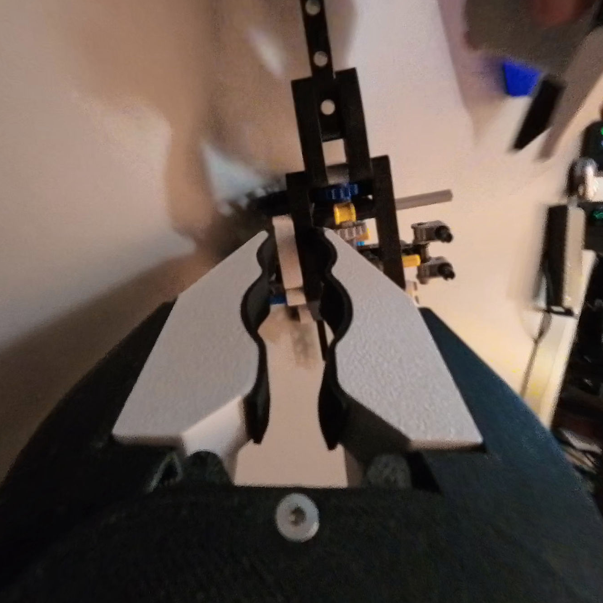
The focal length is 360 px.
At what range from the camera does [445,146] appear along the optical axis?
0.27 metres

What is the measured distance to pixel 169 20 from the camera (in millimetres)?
127

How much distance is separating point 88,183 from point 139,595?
0.12 metres

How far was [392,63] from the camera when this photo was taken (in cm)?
21.5

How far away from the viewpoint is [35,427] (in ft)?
0.42

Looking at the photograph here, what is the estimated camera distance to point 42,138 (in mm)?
111

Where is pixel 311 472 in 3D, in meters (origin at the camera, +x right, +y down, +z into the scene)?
(0.006, 0.100, 0.231)

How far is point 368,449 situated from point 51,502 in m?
0.05

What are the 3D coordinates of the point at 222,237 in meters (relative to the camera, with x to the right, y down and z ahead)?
(-0.036, -0.030, 0.161)

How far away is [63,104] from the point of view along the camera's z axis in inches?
4.43

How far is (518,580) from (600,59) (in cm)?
16.6

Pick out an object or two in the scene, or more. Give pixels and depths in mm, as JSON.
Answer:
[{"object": "brick-built model", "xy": [338, 189], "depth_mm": 138}]

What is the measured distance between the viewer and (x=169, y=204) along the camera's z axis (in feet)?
0.47

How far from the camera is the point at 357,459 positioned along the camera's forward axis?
80 millimetres
